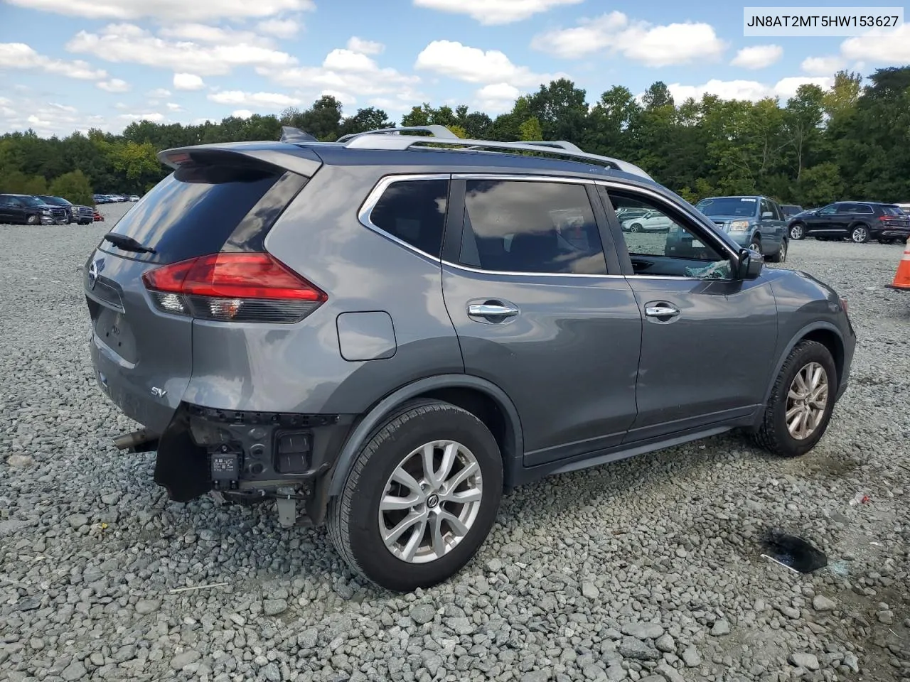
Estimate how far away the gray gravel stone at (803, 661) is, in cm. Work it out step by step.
Endpoints: (788, 657), (819, 664)
Physical size ≈ 11.7 cm
Size in pixels = √((819 − 788)² + (664 − 657)²) = 32 px
Focal length ≈ 730 px
Distance from the camera = focal length × physical size / size in pixels = 730 × 11.7 / 32 = 266.9 cm
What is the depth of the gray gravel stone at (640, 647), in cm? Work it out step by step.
Endpoints: (619, 643), (658, 657)
Physical size ≈ 15.4 cm
Size in pixels = √((658 − 619)² + (657 − 643)²) = 41 px
Distance from the camera = focal length × physical size / size in pixels = 730 × 15.4 / 41 = 274.2 cm
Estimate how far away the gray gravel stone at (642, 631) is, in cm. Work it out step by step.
Endpoints: (621, 630), (664, 630)
Physical size ≈ 16.9 cm
Size in pixels = 664 − 621 = 43 px
Distance from the camera = focal length × physical size / size in pixels = 730 × 16.9 / 43 = 286.9 cm
